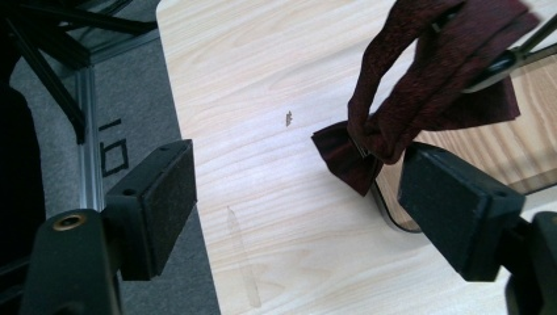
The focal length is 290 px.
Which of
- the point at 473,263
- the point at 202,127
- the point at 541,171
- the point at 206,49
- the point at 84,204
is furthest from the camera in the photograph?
the point at 84,204

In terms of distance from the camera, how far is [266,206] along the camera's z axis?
26.1 centimetres

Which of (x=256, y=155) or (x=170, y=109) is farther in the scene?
(x=170, y=109)

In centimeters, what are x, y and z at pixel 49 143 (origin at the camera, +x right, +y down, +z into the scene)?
(-90.6, -5.6, 111.6)

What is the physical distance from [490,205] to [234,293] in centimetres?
22.5

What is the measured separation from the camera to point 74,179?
1051mm

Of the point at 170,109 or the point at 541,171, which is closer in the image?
the point at 541,171

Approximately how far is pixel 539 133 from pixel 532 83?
1.73 inches

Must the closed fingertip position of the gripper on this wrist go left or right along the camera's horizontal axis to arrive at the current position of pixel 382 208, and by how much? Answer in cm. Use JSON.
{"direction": "right", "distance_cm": 7.6}

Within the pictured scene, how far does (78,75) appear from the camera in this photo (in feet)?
3.862

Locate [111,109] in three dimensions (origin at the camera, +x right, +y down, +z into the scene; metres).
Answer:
(-0.652, -0.188, 1.103)

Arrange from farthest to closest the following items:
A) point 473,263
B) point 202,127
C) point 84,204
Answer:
point 84,204
point 202,127
point 473,263

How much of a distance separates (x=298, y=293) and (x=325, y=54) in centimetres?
22.7

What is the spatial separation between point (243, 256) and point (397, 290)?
0.423ft

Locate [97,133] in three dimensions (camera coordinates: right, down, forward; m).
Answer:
(-0.692, -0.094, 1.085)

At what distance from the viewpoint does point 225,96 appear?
300mm

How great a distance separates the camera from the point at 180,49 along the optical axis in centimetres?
32.9

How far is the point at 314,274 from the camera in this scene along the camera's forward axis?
0.238 metres

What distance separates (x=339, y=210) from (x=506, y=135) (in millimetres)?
148

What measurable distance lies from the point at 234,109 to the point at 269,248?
0.142 metres

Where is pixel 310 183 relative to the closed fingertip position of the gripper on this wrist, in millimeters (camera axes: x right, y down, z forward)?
(19, 21, 147)

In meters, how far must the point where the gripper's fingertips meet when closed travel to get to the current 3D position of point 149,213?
0.060

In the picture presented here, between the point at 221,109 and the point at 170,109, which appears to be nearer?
the point at 221,109

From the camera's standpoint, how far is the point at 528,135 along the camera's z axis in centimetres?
22.7

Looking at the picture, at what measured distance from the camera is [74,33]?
123.6cm

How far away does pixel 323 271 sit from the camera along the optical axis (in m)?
0.237

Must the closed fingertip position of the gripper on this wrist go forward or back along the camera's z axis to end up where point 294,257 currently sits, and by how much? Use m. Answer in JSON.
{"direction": "forward", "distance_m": 0.133}
